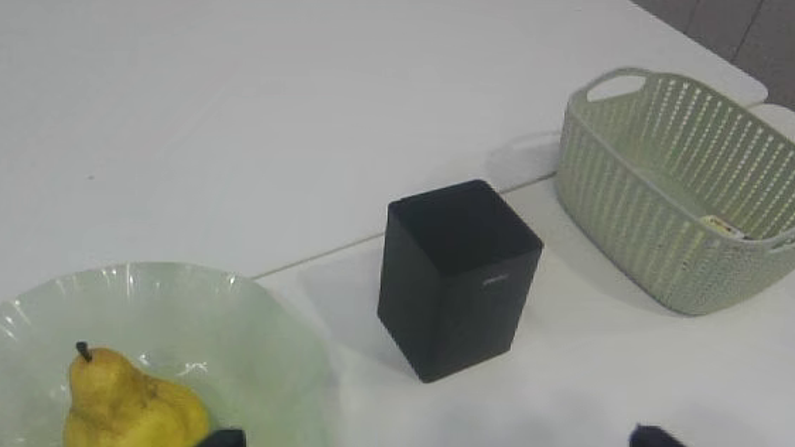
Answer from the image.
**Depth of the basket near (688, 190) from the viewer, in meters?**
0.654

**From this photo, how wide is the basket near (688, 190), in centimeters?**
22.0

